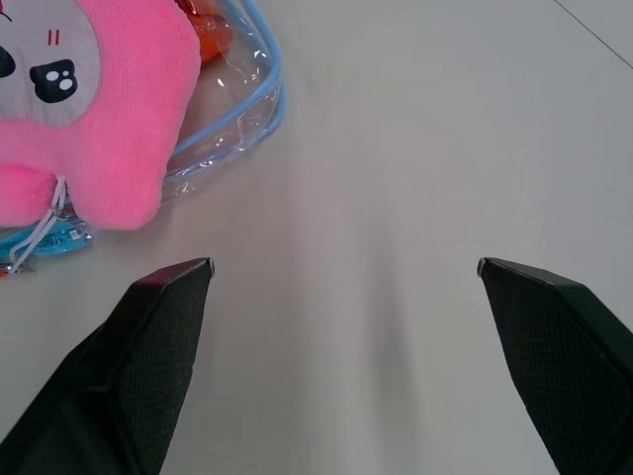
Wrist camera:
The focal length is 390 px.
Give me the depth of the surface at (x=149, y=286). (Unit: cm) 7.3 cm
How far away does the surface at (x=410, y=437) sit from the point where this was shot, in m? 0.147 m
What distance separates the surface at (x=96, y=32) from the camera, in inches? 5.0 in
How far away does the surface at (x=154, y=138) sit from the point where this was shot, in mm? 142 mm
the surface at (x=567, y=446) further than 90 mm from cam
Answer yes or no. no
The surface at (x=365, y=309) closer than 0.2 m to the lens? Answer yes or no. yes
